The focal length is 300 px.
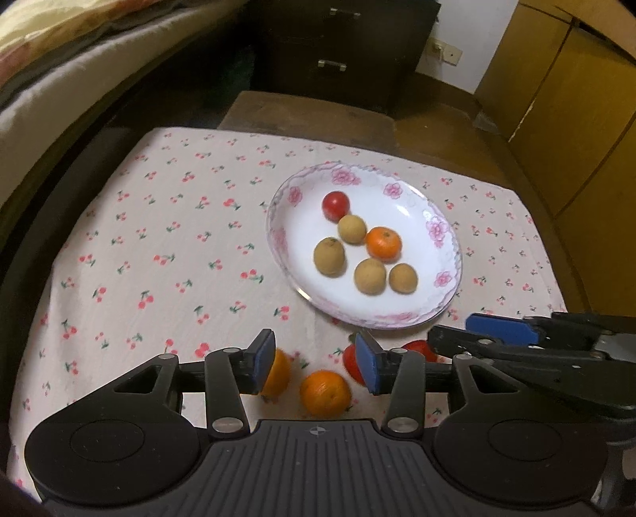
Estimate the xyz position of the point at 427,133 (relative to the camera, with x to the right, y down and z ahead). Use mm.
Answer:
(429, -523, 1010)

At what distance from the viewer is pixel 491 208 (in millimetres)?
371

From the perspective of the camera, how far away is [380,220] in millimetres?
307

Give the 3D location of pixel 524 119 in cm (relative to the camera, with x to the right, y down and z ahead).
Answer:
(78.4, -56.4, 81.2)

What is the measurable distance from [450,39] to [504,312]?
1345 millimetres

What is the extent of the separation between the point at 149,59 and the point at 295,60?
679 mm

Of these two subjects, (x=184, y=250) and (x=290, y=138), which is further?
(x=290, y=138)

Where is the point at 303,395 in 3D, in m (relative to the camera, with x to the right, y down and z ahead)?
(-0.009, 0.086, 0.190)

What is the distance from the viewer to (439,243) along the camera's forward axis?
287 mm

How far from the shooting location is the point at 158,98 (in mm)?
355

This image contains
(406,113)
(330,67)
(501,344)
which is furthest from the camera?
(406,113)

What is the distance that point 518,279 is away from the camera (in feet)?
1.017

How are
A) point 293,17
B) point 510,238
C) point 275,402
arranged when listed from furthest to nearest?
point 293,17 → point 510,238 → point 275,402

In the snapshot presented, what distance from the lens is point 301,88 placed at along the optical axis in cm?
91.0

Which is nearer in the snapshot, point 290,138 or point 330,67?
point 290,138

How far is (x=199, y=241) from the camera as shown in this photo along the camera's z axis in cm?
25.9

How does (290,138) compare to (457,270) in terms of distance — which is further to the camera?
(290,138)

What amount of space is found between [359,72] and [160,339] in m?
1.002

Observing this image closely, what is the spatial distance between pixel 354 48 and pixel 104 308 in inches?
38.90

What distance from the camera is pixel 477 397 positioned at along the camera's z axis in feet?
0.216

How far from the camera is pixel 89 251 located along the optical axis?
0.731 ft

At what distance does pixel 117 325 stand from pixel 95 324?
0.86 inches

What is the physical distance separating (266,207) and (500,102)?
125.7 cm
